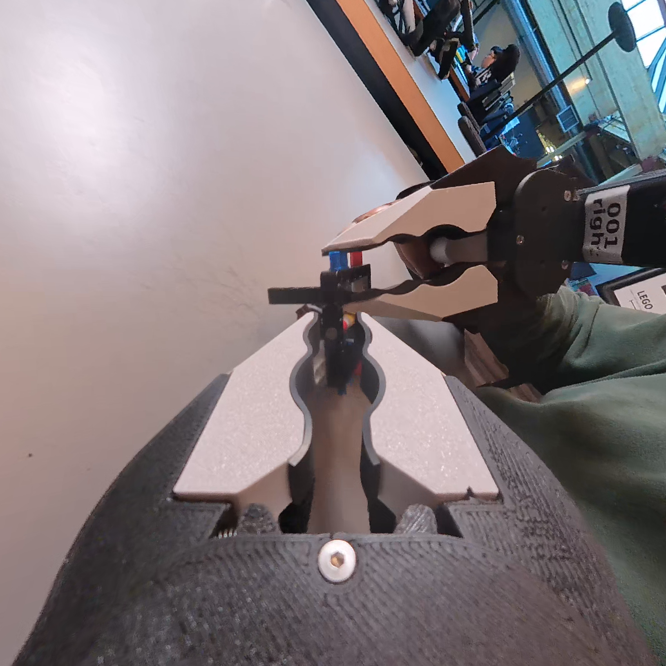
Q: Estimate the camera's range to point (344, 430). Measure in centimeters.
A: 19.0 cm.
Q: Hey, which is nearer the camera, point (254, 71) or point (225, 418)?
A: Point (225, 418).
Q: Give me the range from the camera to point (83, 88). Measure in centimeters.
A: 16.5 cm.
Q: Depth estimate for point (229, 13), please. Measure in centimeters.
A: 31.5 cm.
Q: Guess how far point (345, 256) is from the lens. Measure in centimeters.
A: 15.8 cm.
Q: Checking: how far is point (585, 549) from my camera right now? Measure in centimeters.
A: 5.3 cm.
